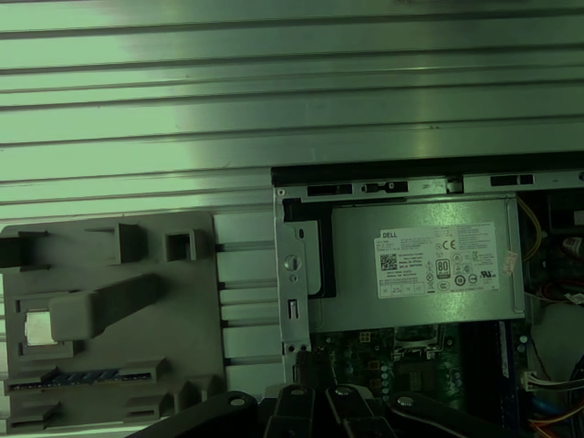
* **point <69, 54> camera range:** 38.3 centimeters
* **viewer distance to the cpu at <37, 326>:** 35.3 centimeters
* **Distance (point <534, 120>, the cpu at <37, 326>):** 56.4 centimeters
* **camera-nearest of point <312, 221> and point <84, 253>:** point <312, 221>
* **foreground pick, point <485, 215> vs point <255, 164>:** point <485, 215>
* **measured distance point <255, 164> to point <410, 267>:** 21.5 centimeters
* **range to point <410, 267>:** 22.5 centimeters
